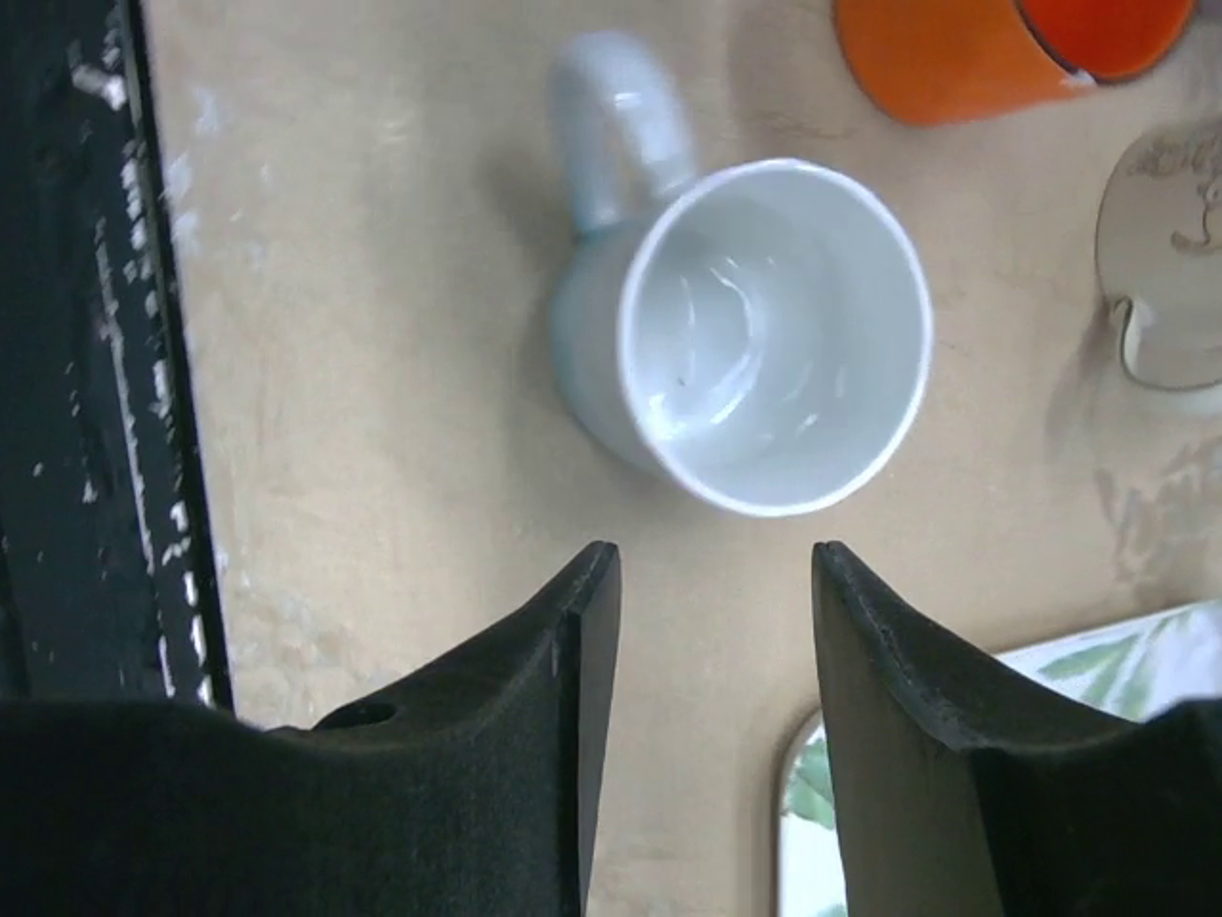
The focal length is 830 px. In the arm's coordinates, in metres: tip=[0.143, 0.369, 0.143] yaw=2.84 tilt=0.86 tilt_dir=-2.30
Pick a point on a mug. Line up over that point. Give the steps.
Mug: pixel (741, 316)
Spot straight below the gripper: (535, 468)
Error right in the picture ≈ 0.067 m
Error up in the picture ≈ 0.050 m
Picture right, in the arm's axes = (cos(yaw), sin(yaw)) = (cos(2.84), sin(2.84)) = (-0.955, 0.297)
Picture up, in the arm's axes = (-sin(yaw), cos(yaw)) = (-0.297, -0.955)
Move = error right × picture right + error up × picture up = 0.067 × (-0.955, 0.297) + 0.050 × (-0.297, -0.955) = (-0.079, -0.028) m
Goal = tip + move = (0.143, 0.369) + (-0.079, -0.028) = (0.064, 0.341) m
Distance to move = √((-0.079)² + (-0.028)²) = 0.084 m
Lined up already (within 0.02 m)? 0.084 ≥ 0.02, so no
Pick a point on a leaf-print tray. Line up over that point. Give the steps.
Leaf-print tray: pixel (1140, 663)
Spot straight below the gripper: (535, 468)
Error right in the picture ≈ 0.313 m
Error up in the picture ≈ -0.120 m
Picture right, in the arm's axes = (cos(yaw), sin(yaw)) = (cos(2.84), sin(2.84)) = (-0.955, 0.297)
Picture up, in the arm's axes = (-sin(yaw), cos(yaw)) = (-0.297, -0.955)
Move = error right × picture right + error up × picture up = 0.313 × (-0.955, 0.297) + (-0.120) × (-0.297, -0.955) = (-0.263, 0.208) m
Goal = tip + move = (0.143, 0.369) + (-0.263, 0.208) = (-0.120, 0.577) m
Distance to move = √((-0.263)² + 0.208²) = 0.335 m
Lined up already (within 0.02 m)? 0.335 ≥ 0.02, so no
